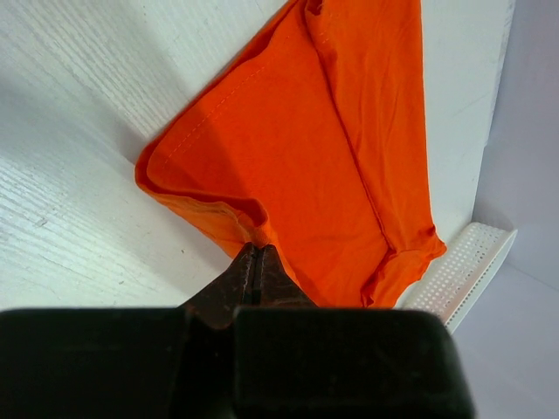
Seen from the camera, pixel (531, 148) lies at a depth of 565 millimeters.
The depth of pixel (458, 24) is 335 millimeters.
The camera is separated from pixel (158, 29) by 158 millimeters.
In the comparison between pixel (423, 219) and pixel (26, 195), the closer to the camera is pixel (26, 195).
